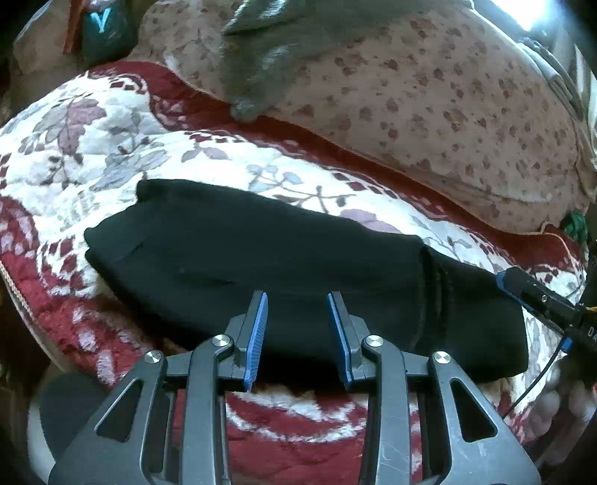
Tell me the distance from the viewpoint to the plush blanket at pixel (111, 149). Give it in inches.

10.5

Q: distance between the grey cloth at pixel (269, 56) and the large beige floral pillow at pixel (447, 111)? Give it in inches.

15.3

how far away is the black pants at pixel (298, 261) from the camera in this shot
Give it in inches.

7.3

